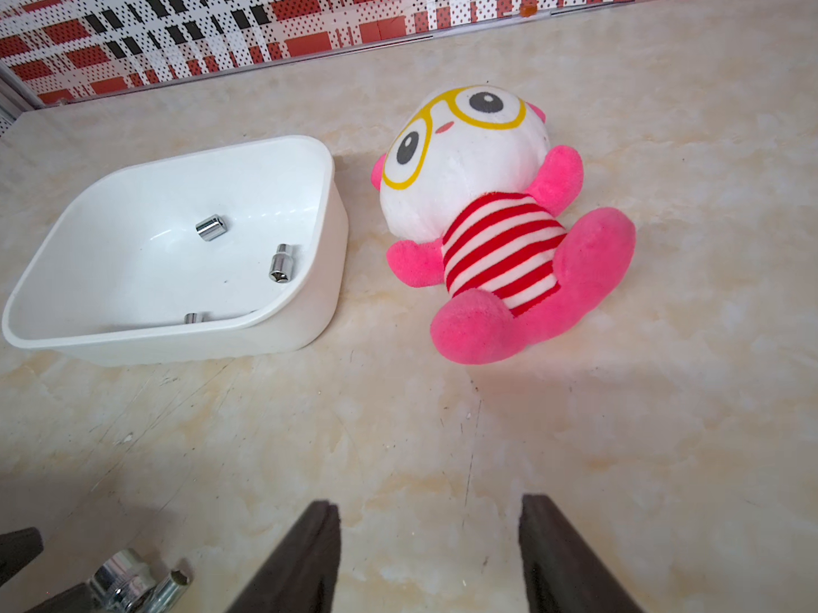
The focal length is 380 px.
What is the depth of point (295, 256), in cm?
33.1
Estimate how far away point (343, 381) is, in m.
0.268
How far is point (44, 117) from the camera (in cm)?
59.5
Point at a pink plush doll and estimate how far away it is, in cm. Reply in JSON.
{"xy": [477, 216], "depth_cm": 21.9}
